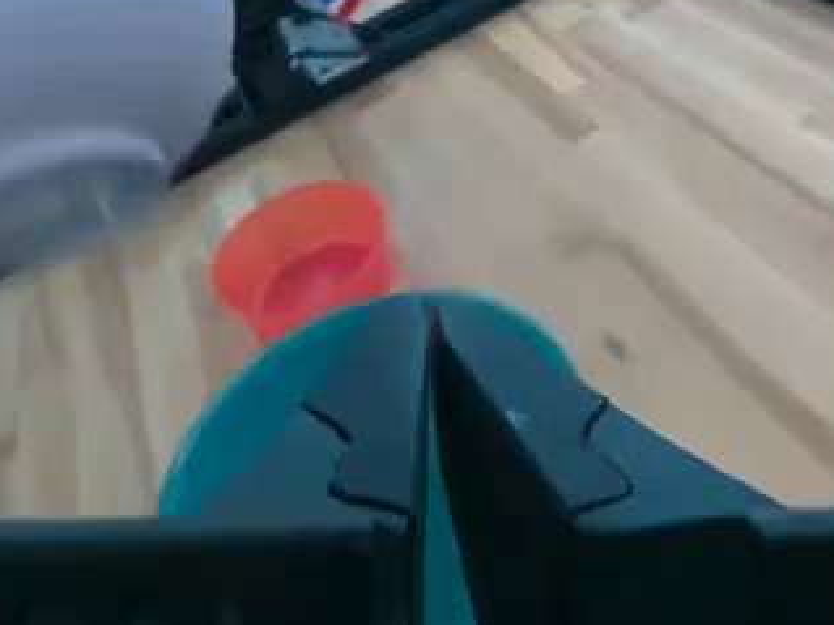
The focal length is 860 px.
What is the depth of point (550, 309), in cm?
47.7
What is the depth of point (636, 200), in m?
0.518
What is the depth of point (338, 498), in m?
0.060
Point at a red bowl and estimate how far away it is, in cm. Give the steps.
Position in the image: (312, 252)
Edge pixels: (215, 290), (387, 220)
Apparent size = sqrt((387 - 215)^2 + (290 - 220)^2) = 186 px
True size ≈ 11.7 cm
Depth = focal length * true size / apparent size = 860 * 11.7 / 186 = 54.1 cm
